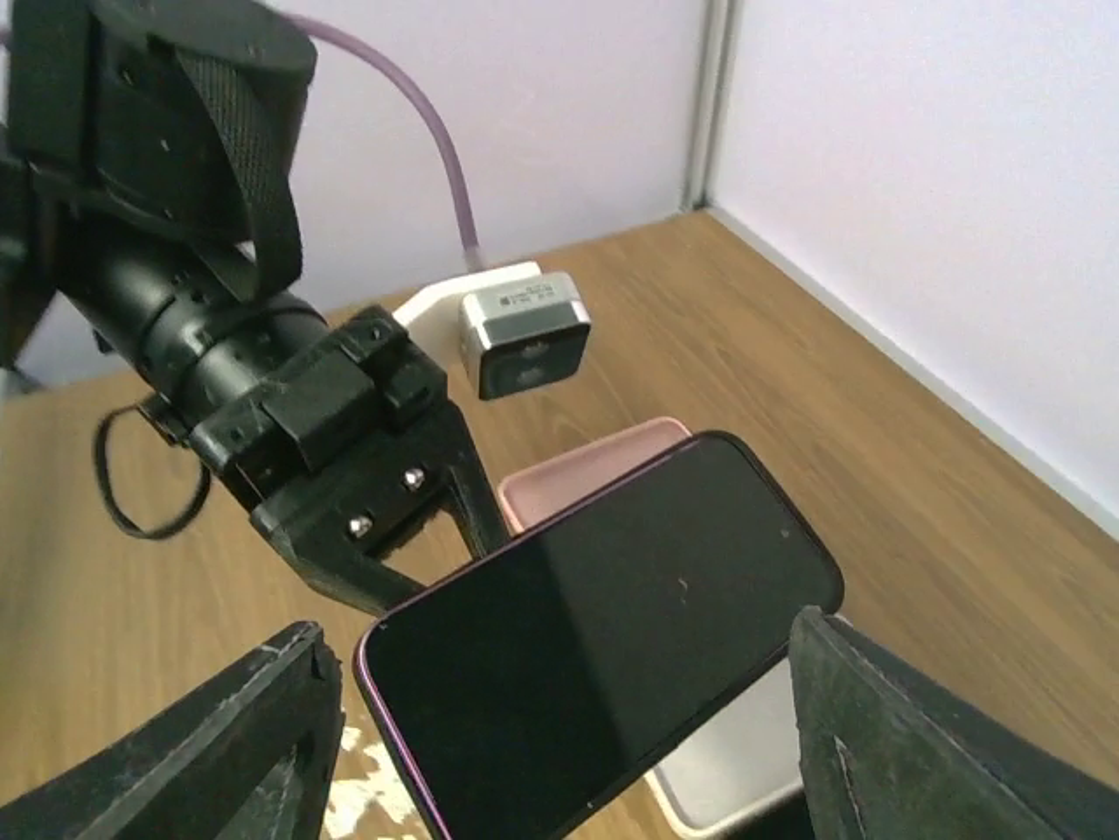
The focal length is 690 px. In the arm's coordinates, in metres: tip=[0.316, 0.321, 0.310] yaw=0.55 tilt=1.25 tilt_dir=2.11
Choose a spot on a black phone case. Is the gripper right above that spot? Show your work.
Black phone case: pixel (736, 441)
Where the gripper would land: below the image
Error right in the image ≈ 0.064 m
Error up in the image ≈ 0.124 m
Image right, in the arm's axes = (cos(yaw), sin(yaw)) = (cos(0.55), sin(0.55)) = (0.853, 0.523)
Image up, in the arm's axes = (-sin(yaw), cos(yaw)) = (-0.523, 0.853)
Move = error right × image right + error up × image up = 0.064 × (0.853, 0.523) + 0.124 × (-0.523, 0.853) = (-0.010, 0.139) m
New position = tip + move = (0.316, 0.321) + (-0.010, 0.139) = (0.306, 0.460) m
Length of the move = √((-0.010)² + 0.139²) = 0.139 m
Lined up (within 0.02 m)? 0.139 ≥ 0.02, so no
